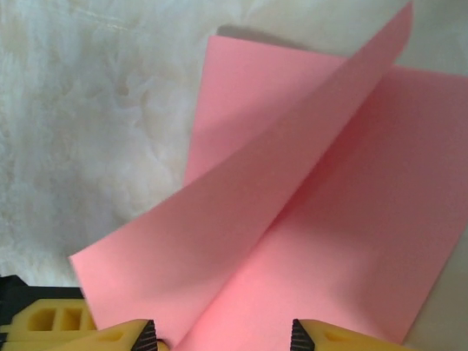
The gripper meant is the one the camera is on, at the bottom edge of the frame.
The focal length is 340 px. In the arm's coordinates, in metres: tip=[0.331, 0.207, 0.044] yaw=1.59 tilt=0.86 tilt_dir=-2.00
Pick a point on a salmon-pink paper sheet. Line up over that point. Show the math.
Salmon-pink paper sheet: at (339, 173)
Spot straight below the gripper: (295, 302)
Error right in the image ≈ 0.014 m
Error up in the image ≈ 0.044 m
Image right, in the arm's axes = (cos(yaw), sin(yaw)) = (cos(1.59), sin(1.59)) = (-0.019, 1.000)
Image up, in the arm's axes = (-sin(yaw), cos(yaw)) = (-1.000, -0.019)
Move = error right × image right + error up × image up = 0.014 × (-0.019, 1.000) + 0.044 × (-1.000, -0.019) = (-0.044, 0.013) m
Target = tip + move = (0.331, 0.207) + (-0.044, 0.013) = (0.287, 0.220) m
Distance to move = √((-0.044)² + 0.013²) = 0.046 m
Lined up before the move (within 0.02 m)? 0.046 ≥ 0.02, so no
